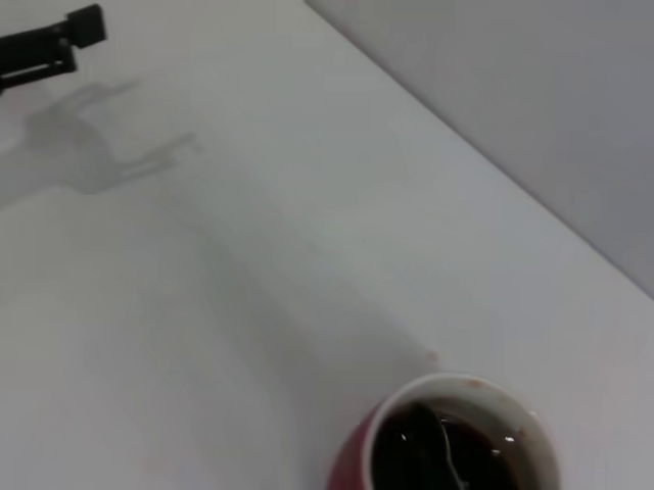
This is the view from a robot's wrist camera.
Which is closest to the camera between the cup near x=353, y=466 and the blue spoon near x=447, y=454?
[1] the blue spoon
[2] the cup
[2]
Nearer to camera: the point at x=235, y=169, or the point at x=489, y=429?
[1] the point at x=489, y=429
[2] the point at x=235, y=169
[1]
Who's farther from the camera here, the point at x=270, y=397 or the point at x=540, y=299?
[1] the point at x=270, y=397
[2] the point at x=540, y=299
[2]
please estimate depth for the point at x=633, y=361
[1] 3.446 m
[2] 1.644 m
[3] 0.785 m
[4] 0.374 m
[4]
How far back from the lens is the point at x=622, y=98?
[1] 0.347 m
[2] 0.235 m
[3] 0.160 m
[1]
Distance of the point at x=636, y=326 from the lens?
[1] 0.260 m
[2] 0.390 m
[2]
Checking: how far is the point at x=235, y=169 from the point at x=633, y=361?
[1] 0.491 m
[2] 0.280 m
[2]
